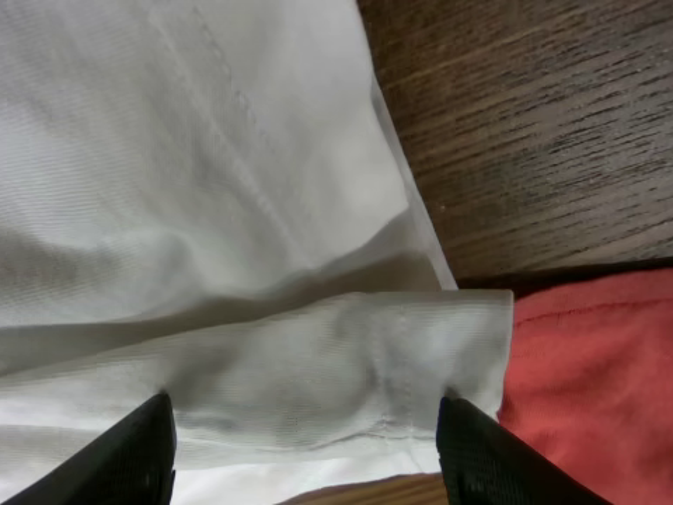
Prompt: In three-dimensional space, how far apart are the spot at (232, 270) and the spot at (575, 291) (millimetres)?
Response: The distance is about 82 mm.

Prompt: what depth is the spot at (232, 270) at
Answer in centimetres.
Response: Estimated at 9.3 cm.

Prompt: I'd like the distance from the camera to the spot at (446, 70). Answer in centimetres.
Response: Its depth is about 8.4 cm.

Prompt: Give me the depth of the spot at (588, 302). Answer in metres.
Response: It's about 0.115 m away.

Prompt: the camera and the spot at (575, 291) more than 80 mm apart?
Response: Yes

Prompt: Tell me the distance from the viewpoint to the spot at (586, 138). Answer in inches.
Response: It's about 3.7 in away.

